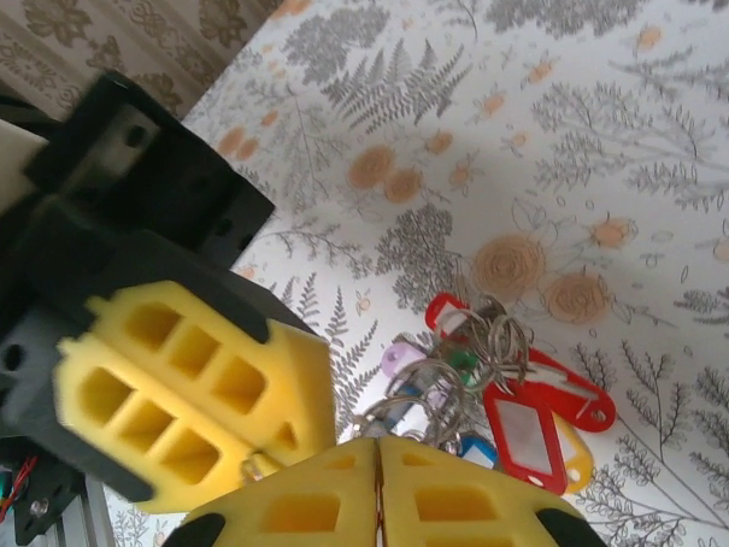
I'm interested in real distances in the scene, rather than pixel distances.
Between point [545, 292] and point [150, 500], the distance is 8 inches.
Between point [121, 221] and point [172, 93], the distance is 24 inches.
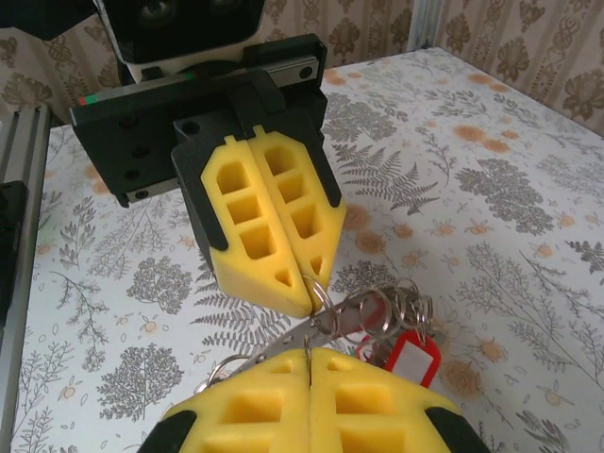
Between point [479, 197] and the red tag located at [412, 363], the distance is 12 inches.
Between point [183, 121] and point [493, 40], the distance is 28 inches.
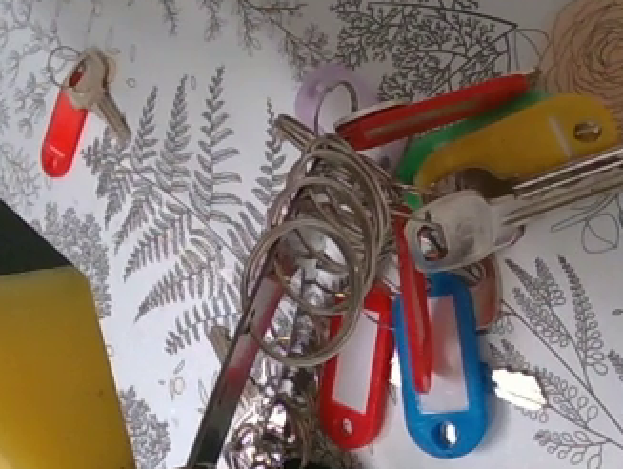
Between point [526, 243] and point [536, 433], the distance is 2 inches.
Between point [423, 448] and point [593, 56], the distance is 4 inches.
